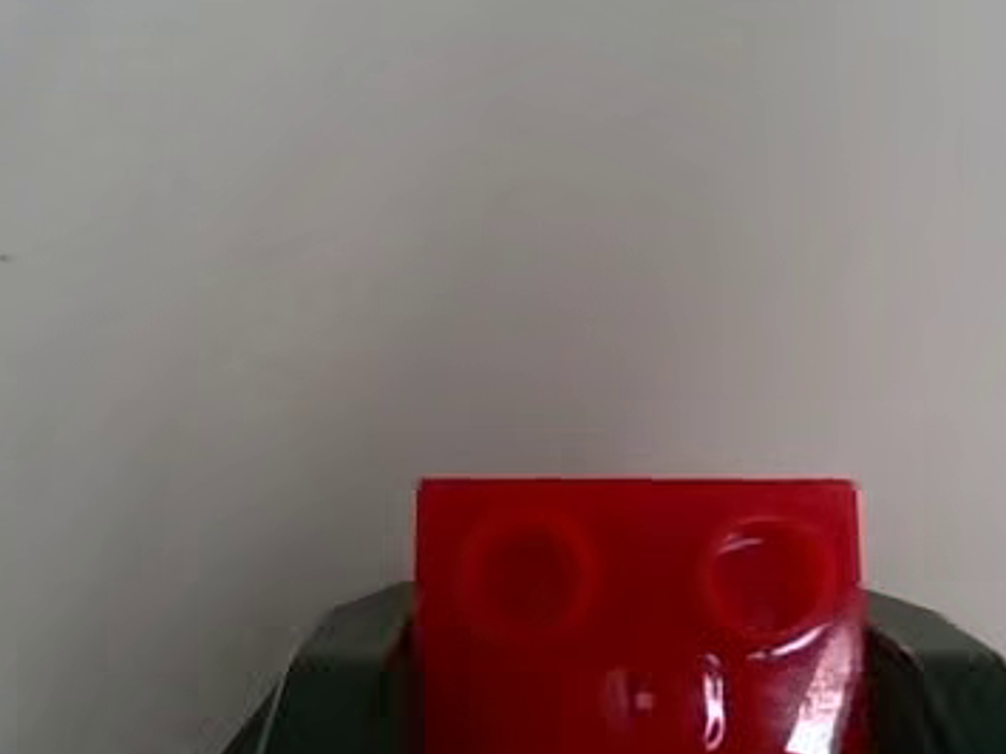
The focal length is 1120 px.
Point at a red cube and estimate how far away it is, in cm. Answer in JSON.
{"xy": [636, 704], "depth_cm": 7.7}
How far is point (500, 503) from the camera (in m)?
0.079
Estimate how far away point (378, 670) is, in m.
0.074
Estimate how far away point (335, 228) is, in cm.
13.2
